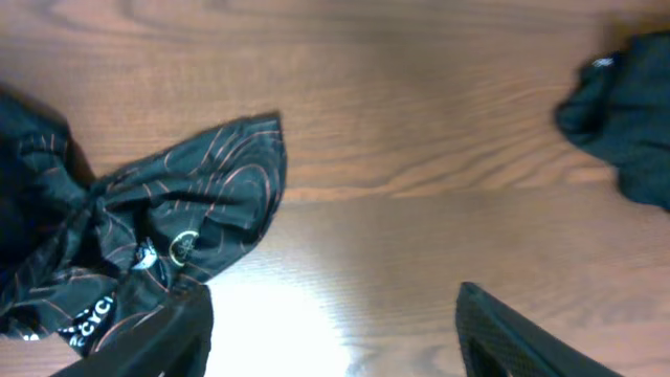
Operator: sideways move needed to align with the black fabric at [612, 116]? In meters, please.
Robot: right: 0.313 m
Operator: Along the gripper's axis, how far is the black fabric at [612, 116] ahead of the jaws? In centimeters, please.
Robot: roughly 30.7 cm
